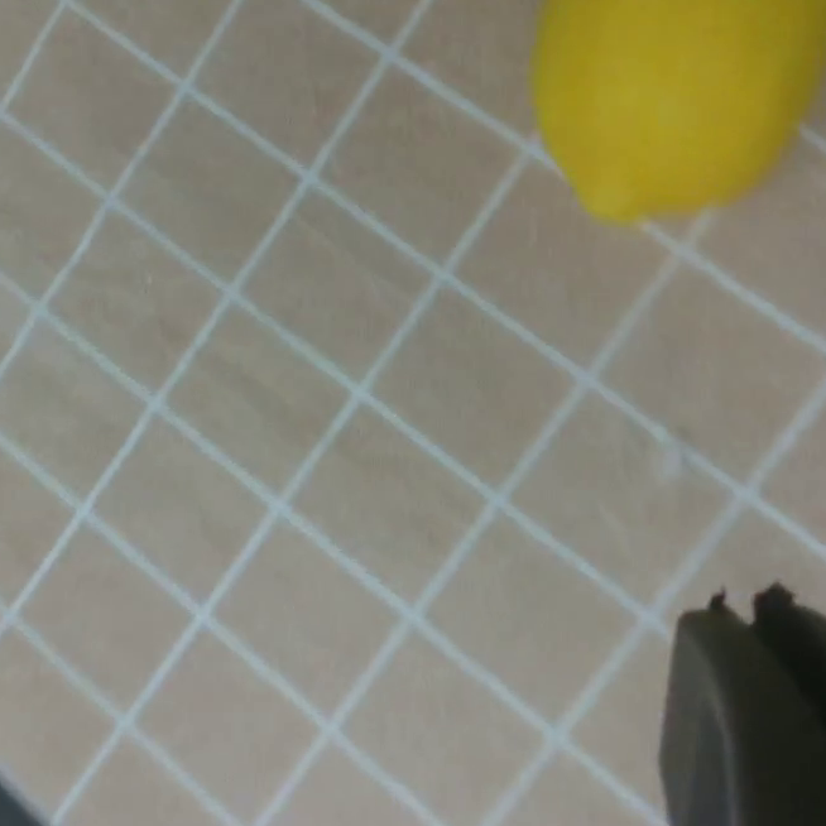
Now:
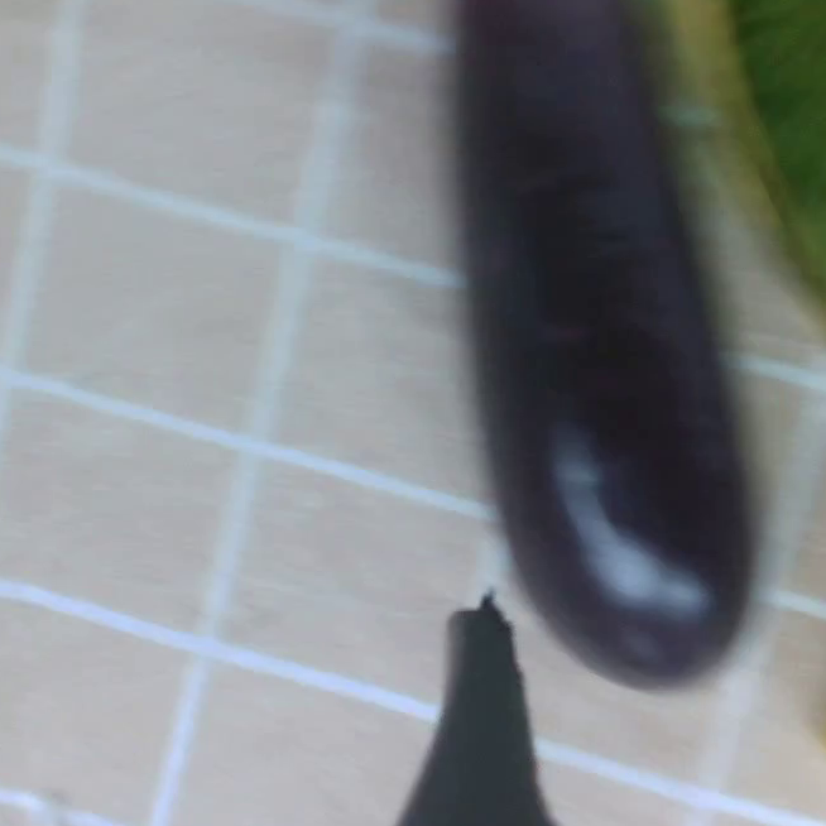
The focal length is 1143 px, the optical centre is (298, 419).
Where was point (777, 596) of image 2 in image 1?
out of view
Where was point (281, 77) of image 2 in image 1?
out of view
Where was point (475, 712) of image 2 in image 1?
on the gripper
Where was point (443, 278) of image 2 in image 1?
out of view
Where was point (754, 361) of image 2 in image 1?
out of view
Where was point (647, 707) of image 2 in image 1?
out of view
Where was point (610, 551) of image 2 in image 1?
out of view
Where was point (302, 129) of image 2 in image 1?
out of view
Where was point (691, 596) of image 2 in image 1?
out of view
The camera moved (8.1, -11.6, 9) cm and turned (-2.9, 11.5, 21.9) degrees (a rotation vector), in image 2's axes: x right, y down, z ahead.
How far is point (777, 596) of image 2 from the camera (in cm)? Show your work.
In image 1: out of view, so can't triangulate
Depth by eye ≈ 20.9 cm
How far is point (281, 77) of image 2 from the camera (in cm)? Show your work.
In image 1: out of view, so can't triangulate
Depth by eye ≈ 20.8 cm
